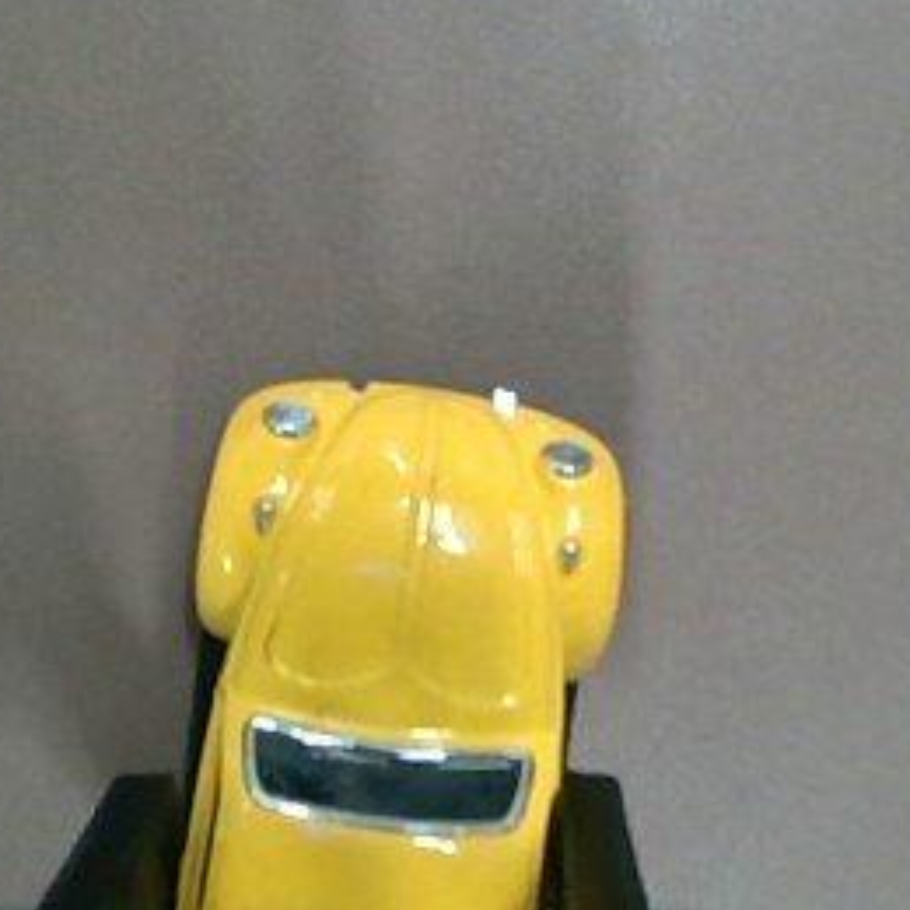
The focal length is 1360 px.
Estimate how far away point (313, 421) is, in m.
0.146
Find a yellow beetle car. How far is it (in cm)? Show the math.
Position in the image: (407, 561)
Edge pixels: (197, 775), (548, 816)
Apparent span = √((548 − 197)² + (816 − 775)²) = 353 px
Real span ≈ 3.6 cm
Depth = focal length × real span ÷ apparent span = 1360 × 3.6 ÷ 353 = 13.9 cm
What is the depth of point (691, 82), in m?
0.168
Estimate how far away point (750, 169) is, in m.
0.169
